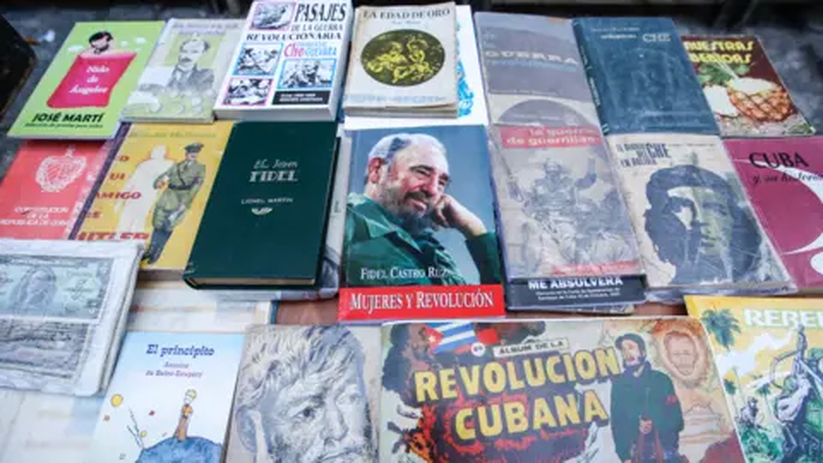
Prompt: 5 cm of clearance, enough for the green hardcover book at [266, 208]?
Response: no

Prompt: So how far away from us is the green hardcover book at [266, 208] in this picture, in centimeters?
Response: 57.2 cm

